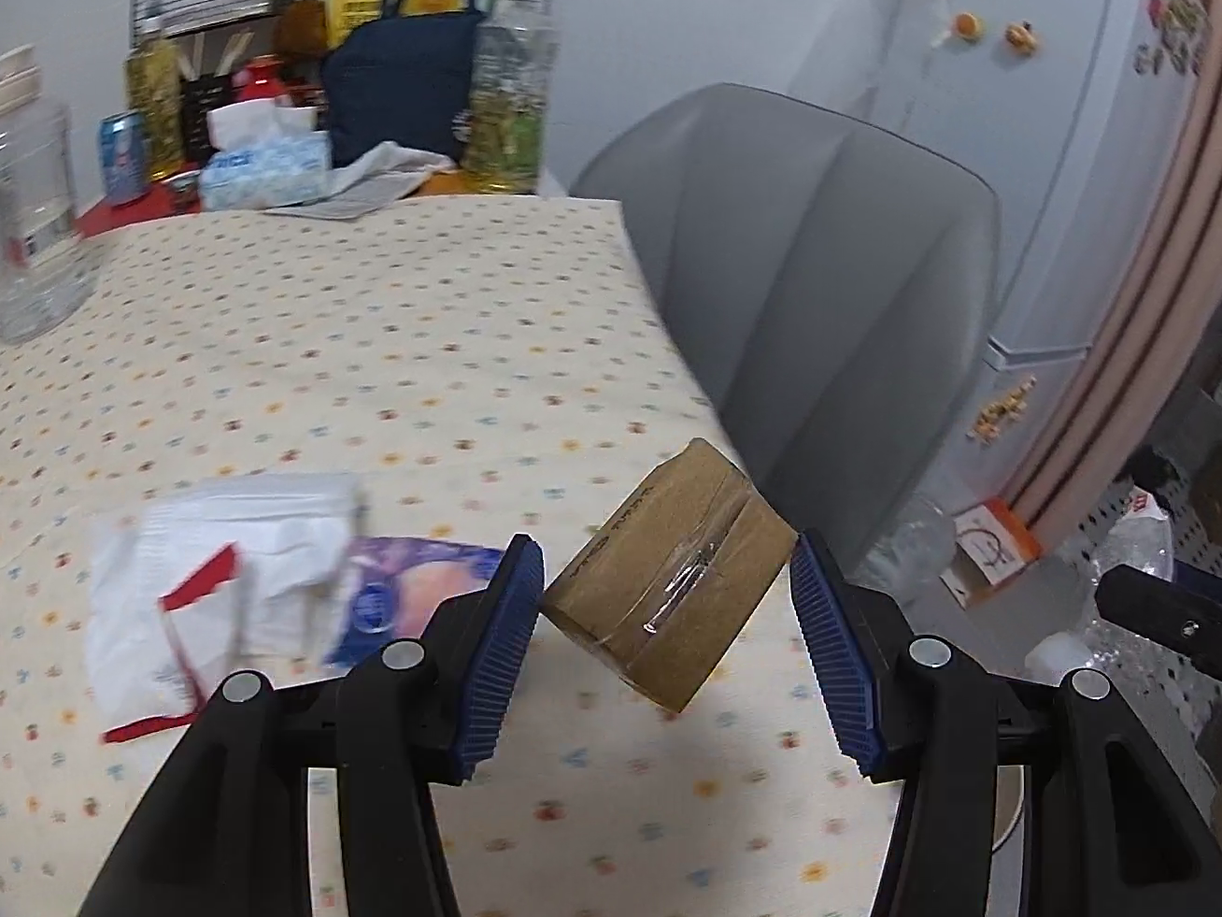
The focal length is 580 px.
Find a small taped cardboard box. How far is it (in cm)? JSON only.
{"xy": [660, 592], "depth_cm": 10.1}
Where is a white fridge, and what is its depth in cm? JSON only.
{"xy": [1065, 115], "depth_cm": 68.3}
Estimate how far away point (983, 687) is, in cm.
6.2
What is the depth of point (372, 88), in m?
0.51
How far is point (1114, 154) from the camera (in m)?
0.68
